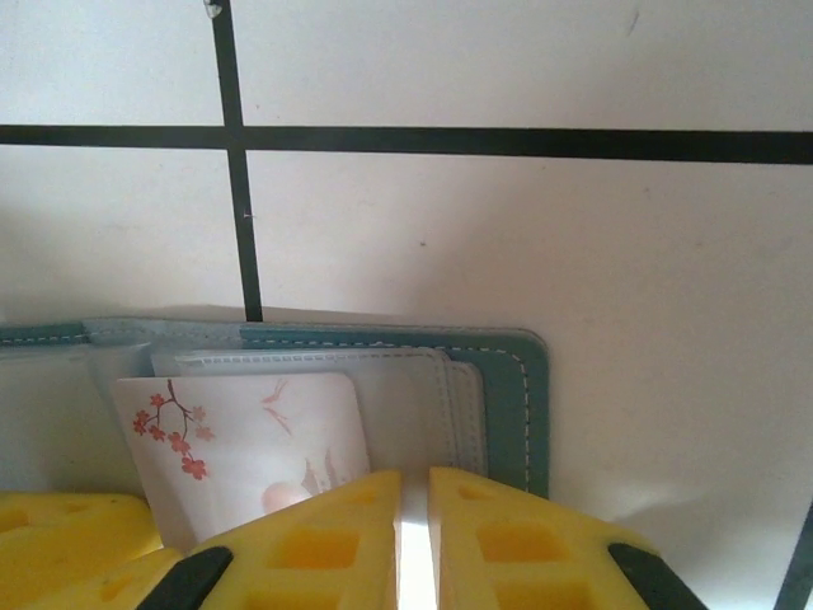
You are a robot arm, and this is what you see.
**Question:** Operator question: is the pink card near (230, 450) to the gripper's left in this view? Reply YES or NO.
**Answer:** YES

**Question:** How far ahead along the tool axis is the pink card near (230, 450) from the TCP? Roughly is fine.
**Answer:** Close to 0.01 m.

